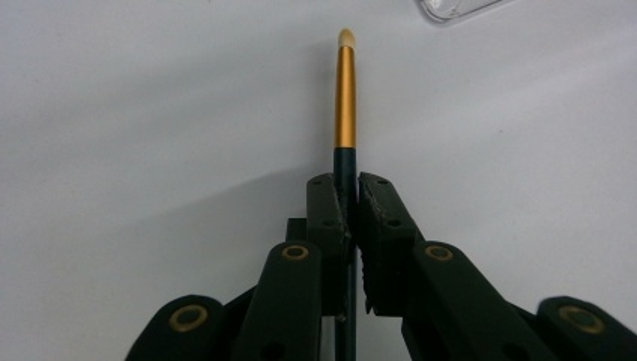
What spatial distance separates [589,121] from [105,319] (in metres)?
0.196

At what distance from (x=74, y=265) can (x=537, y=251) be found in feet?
0.551

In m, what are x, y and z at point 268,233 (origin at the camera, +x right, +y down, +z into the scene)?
(-0.018, 0.019, 0.119)

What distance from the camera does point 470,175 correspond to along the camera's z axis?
124 millimetres

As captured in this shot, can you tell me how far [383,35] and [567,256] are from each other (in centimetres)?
11.0

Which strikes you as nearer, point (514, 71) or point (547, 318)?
point (547, 318)

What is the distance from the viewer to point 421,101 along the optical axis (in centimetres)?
12.8

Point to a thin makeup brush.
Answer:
(343, 98)

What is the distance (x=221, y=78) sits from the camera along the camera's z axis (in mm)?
128

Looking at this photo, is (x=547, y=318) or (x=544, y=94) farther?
(x=544, y=94)

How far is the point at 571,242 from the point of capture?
0.121 metres

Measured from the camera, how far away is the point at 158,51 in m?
0.128

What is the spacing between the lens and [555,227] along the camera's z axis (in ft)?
0.400

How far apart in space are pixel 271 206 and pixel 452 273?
7.3cm

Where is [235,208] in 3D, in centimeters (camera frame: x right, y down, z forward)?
(-3.1, 1.0, 12.0)

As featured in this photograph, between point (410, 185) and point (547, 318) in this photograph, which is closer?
point (547, 318)

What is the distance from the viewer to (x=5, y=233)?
0.115 m

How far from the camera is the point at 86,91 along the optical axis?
0.125 metres
